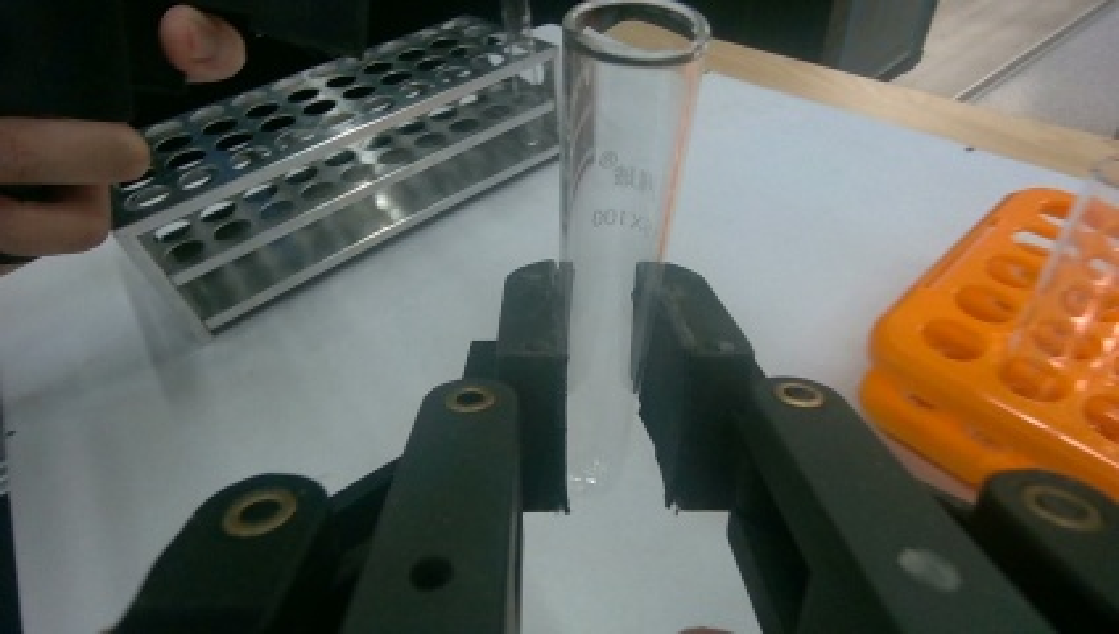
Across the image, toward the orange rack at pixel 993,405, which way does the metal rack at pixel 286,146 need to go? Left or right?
right
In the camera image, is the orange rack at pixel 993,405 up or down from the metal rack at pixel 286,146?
down
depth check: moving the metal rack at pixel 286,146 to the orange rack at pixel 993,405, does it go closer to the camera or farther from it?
closer
